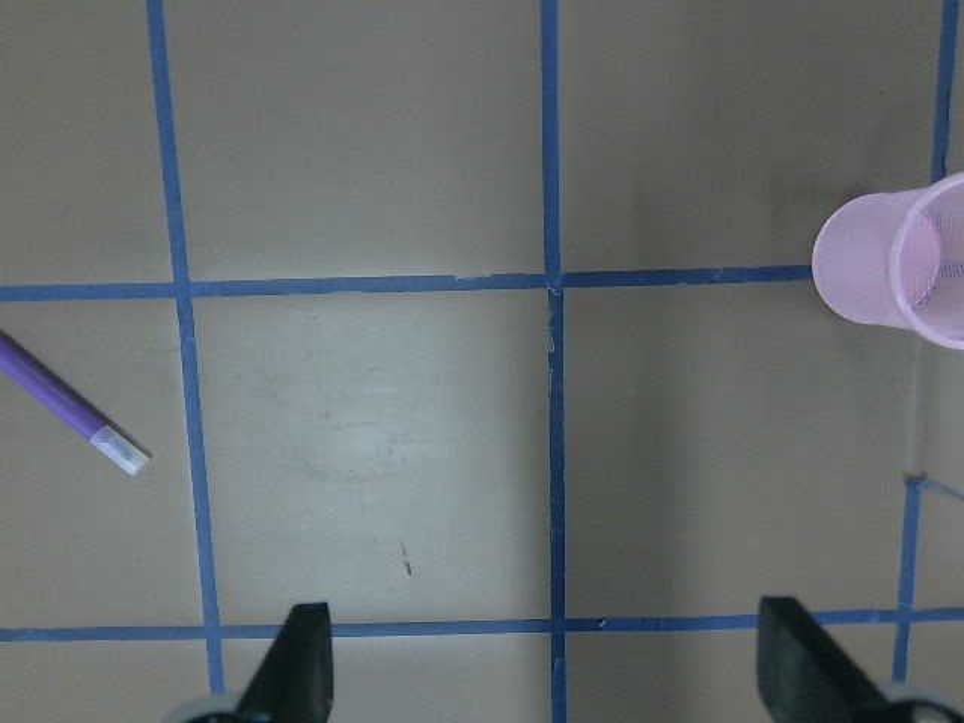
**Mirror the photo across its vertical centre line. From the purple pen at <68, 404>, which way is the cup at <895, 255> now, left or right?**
Left.

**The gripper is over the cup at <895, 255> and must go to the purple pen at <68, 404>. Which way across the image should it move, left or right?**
Left.

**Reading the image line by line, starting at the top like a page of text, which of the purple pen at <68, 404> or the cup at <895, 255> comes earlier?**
The cup.

